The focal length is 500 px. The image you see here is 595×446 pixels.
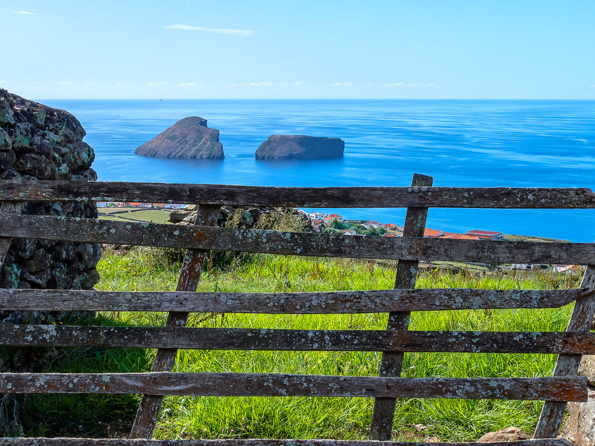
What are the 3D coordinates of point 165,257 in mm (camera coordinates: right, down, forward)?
(-2351, 612, 8928)

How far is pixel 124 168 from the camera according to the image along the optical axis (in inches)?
1813

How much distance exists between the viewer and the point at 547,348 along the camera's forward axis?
317 cm

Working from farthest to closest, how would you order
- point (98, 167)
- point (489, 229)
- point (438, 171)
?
1. point (438, 171)
2. point (98, 167)
3. point (489, 229)

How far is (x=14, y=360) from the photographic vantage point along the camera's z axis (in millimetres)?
4788

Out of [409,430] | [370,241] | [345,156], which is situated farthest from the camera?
[345,156]

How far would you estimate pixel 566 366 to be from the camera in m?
3.26

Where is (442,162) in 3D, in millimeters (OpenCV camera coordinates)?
(18132, -7492, 61610)

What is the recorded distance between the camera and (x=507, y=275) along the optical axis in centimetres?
919

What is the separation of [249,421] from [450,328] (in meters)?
2.63

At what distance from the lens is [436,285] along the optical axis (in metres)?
7.27

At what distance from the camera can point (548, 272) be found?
8.45 meters

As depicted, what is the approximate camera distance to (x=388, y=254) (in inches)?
121

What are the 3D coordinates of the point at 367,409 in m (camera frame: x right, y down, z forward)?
(0.60, 1.61, 4.27)

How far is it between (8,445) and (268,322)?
296 centimetres

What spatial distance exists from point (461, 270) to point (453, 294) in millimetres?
6379

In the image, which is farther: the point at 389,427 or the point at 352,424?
the point at 352,424

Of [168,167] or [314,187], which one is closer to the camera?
[314,187]

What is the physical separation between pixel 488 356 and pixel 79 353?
413 cm

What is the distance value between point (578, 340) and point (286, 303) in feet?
6.26

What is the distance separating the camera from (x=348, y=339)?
3148 millimetres

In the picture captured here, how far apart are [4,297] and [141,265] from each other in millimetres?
5569

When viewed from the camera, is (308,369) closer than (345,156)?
Yes
